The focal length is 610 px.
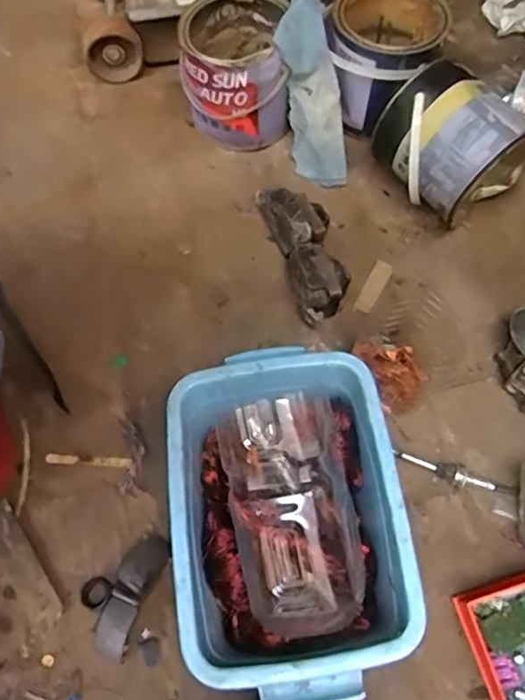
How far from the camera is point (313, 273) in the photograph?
734 millimetres

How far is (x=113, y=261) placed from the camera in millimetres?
824

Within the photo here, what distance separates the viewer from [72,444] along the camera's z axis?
0.71 meters

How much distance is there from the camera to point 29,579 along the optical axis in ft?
2.10

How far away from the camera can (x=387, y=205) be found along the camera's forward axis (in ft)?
2.80

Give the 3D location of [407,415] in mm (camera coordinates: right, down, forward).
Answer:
(174, 78, 726)

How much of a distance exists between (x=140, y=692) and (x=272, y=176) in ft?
2.20

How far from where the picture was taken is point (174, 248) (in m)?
0.83

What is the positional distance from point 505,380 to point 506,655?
29.8 cm

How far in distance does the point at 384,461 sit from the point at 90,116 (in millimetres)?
734

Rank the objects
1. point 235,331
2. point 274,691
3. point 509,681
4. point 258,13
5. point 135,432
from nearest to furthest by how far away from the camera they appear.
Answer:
point 274,691, point 509,681, point 135,432, point 235,331, point 258,13

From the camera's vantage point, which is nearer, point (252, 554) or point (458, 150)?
point (252, 554)

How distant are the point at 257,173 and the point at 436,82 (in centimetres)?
27.7

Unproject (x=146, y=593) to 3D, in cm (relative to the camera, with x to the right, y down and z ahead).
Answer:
(-11.8, 24.8, 62.5)

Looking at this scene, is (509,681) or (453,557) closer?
(509,681)

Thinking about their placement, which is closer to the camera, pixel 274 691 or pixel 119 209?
pixel 274 691

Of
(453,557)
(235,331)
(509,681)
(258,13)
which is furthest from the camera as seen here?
(258,13)

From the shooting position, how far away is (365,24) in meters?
0.90

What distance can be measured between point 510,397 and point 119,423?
462 millimetres

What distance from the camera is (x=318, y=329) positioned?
2.494 ft

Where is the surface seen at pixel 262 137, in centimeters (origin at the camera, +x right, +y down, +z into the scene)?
(0.0, -31.4, 88.6)

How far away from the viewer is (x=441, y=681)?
59.1 centimetres

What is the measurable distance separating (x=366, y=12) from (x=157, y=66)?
1.126ft
